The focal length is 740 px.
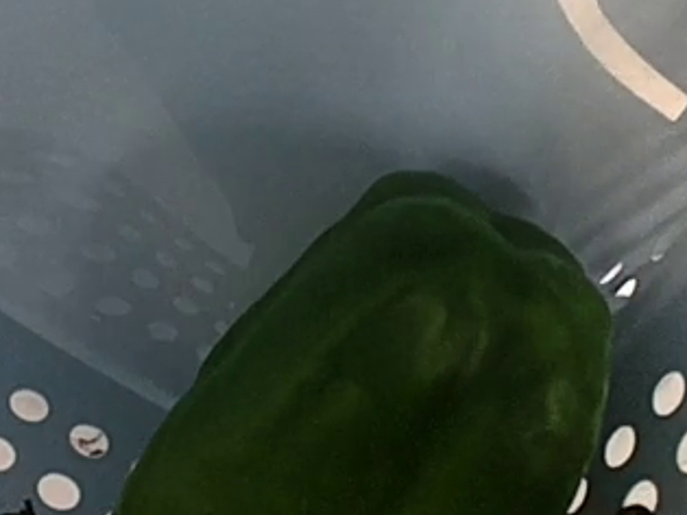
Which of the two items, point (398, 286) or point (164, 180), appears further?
point (164, 180)

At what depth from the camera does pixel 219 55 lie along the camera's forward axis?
13.0cm

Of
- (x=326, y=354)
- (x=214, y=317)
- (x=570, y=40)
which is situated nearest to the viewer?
(x=326, y=354)

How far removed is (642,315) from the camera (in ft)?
0.463

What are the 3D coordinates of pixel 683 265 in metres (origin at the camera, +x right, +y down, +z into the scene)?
(0.067, 0.003, 0.136)

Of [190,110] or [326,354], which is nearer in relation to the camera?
[326,354]

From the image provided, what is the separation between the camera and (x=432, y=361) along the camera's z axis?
102 mm

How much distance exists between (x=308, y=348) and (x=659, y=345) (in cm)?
7.3

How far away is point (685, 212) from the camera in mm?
134

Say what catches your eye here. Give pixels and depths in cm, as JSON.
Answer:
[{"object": "green pepper", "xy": [367, 448], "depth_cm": 10.0}]

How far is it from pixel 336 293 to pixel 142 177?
0.185 feet

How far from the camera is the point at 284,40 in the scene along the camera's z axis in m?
0.128

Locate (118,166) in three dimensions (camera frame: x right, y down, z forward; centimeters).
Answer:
(-4.5, -1.8, 14.2)

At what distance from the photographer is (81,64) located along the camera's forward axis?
133 mm

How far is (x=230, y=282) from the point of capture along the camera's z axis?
0.496ft

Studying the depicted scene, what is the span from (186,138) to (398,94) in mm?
41

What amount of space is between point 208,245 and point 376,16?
0.187 feet

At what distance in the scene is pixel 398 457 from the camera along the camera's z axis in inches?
3.93
